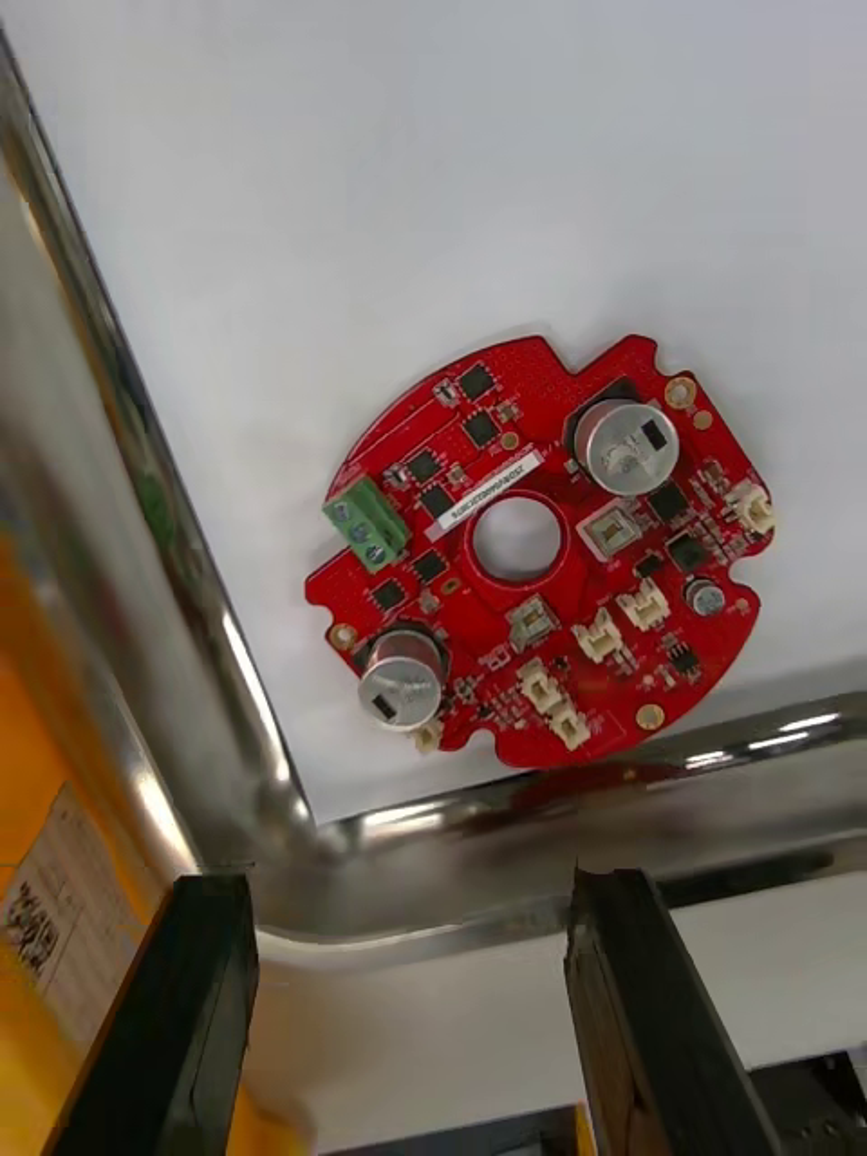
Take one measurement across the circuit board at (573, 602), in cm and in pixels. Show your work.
Physical size: about 9.0 cm
Endpoints: (424, 379), (658, 729)
Size in pixels = sqrt((658 - 424)^2 + (729 - 379)^2) = 421 px
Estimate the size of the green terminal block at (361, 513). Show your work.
Physical size: about 1.7 cm
Endpoints: (343, 489), (395, 559)
Size in pixels = sqrt((395 - 343)^2 + (559 - 489)^2) = 87 px
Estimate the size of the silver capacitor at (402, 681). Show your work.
Physical size: about 2.1 cm
Endpoints: (388, 726), (420, 630)
Size in pixels = sqrt((420 - 388)^2 + (726 - 630)^2) = 101 px
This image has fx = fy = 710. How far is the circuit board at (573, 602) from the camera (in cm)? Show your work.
Depth = focal length * physical size / size in pixels = 710 * 9.0 / 421 = 15.2 cm
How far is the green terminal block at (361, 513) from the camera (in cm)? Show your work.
Depth = focal length * physical size / size in pixels = 710 * 1.7 / 87 = 13.9 cm
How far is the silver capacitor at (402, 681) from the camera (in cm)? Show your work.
Depth = focal length * physical size / size in pixels = 710 * 2.1 / 101 = 14.8 cm
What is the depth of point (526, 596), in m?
0.148
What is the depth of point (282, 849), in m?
0.171
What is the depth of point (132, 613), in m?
0.146
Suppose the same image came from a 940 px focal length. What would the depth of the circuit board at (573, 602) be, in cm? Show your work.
Depth = focal length * physical size / size in pixels = 940 * 9.0 / 421 = 20.1 cm
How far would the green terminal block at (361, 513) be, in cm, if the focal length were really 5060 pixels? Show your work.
Depth = focal length * physical size / size in pixels = 5060 * 1.7 / 87 = 98.9 cm
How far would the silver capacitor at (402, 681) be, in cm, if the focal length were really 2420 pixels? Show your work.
Depth = focal length * physical size / size in pixels = 2420 * 2.1 / 101 = 50.3 cm
